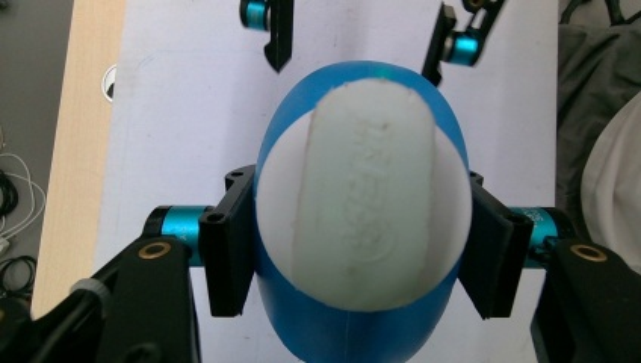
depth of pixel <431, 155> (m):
0.064
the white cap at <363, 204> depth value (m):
0.063
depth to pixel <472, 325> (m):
0.331
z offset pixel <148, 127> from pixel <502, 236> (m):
0.310
